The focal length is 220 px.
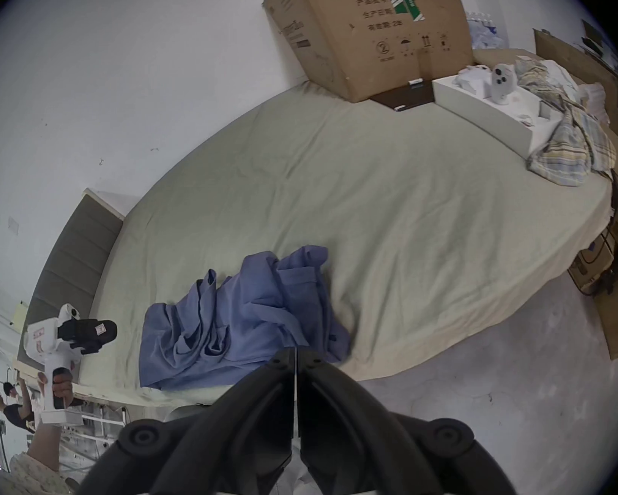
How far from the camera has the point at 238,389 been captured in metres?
0.062

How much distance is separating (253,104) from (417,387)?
1.396 meters

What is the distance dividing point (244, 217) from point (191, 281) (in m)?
0.171

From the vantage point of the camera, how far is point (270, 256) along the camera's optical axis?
286mm

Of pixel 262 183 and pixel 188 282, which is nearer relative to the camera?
pixel 188 282

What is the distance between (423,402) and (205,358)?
0.598 meters

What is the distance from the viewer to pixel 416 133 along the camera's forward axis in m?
0.366

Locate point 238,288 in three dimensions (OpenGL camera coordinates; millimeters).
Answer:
(-95, -55, -276)

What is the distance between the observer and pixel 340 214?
0.328 m

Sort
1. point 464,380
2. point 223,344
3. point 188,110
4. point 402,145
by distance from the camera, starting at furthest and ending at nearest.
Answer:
point 188,110 → point 464,380 → point 402,145 → point 223,344

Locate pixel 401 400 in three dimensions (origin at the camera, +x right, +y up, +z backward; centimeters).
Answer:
(28.1, -44.1, -49.0)

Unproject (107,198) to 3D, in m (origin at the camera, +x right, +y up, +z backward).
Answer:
(-1.366, 0.366, -1.019)

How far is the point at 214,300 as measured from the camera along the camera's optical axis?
0.956 ft

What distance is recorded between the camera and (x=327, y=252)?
0.271 m

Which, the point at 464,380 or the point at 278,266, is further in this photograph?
the point at 464,380

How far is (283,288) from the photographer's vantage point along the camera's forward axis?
0.244m

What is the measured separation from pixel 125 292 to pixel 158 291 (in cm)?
26.0

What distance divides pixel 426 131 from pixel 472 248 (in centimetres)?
27.6

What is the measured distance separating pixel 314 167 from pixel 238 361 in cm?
37.2

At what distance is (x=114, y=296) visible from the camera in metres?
0.570

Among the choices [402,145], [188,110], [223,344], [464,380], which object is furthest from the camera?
[188,110]

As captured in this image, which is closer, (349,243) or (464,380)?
(349,243)

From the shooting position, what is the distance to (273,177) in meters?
0.460
